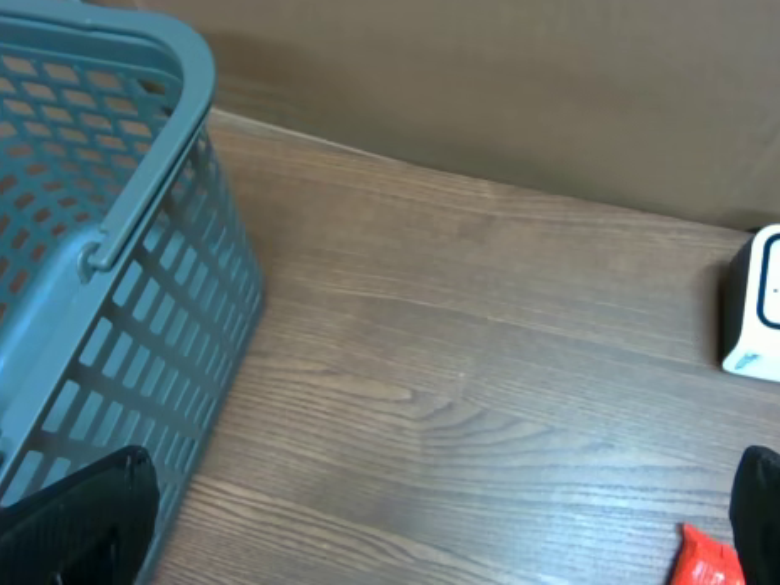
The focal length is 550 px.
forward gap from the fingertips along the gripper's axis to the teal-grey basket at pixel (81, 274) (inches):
7.1
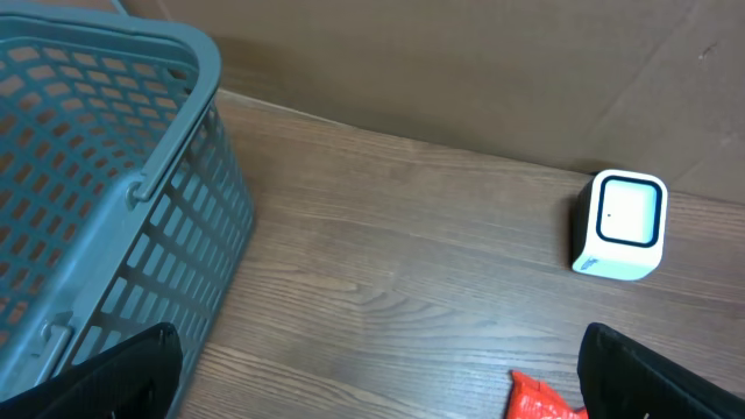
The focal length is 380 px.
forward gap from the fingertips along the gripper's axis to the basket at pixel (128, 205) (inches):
6.7
